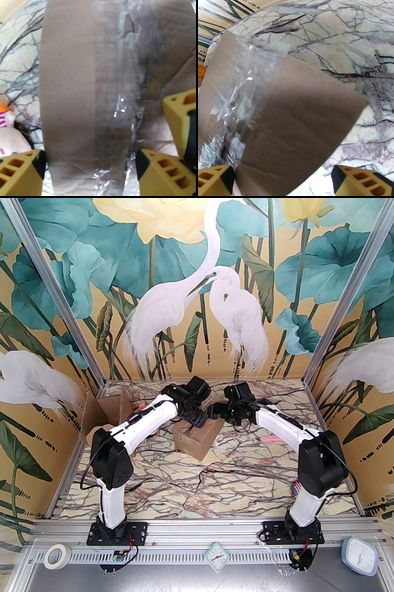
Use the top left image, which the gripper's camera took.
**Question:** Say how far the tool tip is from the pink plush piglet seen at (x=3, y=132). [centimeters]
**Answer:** 21.6 centimeters

